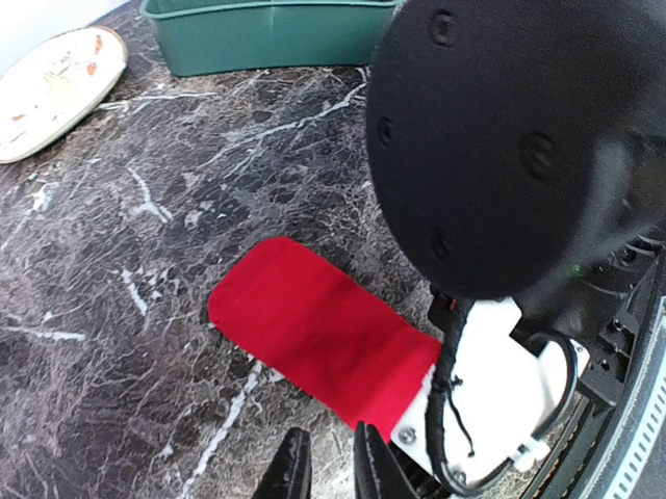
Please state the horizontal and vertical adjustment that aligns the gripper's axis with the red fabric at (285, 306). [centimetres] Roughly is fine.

3 to the left, then 4 down

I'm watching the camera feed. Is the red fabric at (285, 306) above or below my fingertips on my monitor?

above

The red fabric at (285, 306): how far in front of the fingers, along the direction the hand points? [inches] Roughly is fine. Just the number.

5

